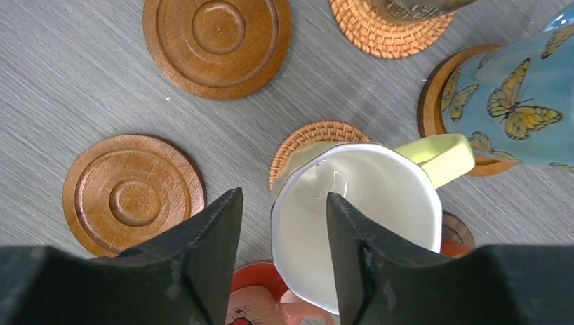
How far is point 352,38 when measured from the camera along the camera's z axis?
0.240 meters

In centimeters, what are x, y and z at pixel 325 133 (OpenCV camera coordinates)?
(3.2, -2.4, 24.9)

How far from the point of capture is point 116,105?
9.36 inches

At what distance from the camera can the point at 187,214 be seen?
24.4cm

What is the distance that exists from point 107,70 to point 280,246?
0.653 ft

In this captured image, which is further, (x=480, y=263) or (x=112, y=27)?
(x=112, y=27)

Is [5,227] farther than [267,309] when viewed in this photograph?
Yes

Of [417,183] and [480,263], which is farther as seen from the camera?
[417,183]

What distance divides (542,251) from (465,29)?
0.277m

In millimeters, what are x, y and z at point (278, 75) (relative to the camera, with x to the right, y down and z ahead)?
(-7, -70, 244)

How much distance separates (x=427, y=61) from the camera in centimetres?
25.3

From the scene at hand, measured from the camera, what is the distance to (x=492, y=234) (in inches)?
11.00

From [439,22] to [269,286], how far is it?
262mm

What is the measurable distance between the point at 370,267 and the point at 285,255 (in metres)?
0.077

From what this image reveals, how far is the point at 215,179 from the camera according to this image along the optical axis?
25.2 cm

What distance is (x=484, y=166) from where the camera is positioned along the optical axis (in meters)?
0.258

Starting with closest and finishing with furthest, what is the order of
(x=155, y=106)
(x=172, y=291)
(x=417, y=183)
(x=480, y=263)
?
(x=480, y=263), (x=172, y=291), (x=417, y=183), (x=155, y=106)

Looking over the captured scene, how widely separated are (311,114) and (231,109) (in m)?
0.065

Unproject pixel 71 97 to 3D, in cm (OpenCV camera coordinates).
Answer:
(-16.8, -5.0, 23.4)

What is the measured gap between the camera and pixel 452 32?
9.88 inches

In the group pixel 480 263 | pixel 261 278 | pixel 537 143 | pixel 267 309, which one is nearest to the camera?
pixel 480 263

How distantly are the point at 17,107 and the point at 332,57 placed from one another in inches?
9.79

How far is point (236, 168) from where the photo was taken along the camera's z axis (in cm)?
25.2
